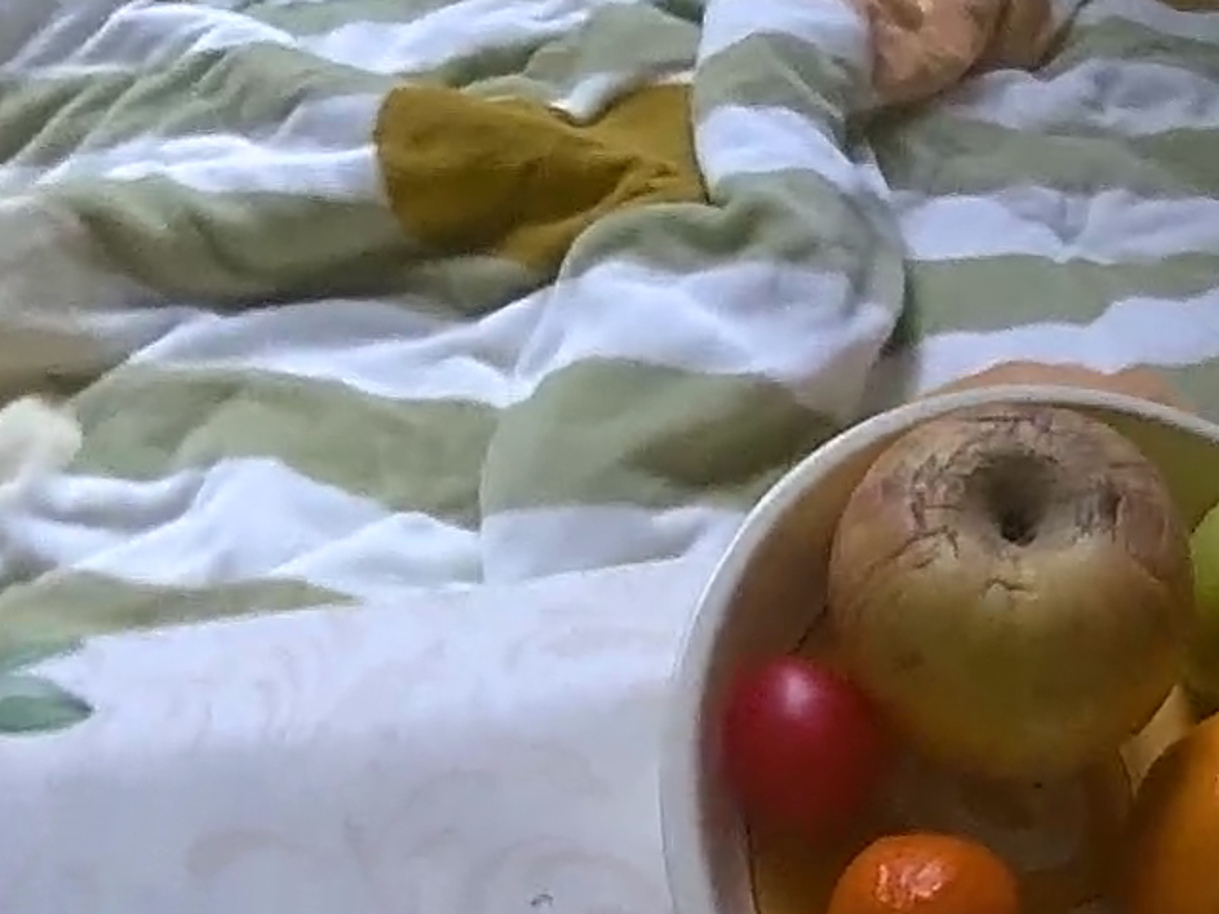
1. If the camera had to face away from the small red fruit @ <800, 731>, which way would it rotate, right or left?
left
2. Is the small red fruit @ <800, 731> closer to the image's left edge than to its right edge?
no
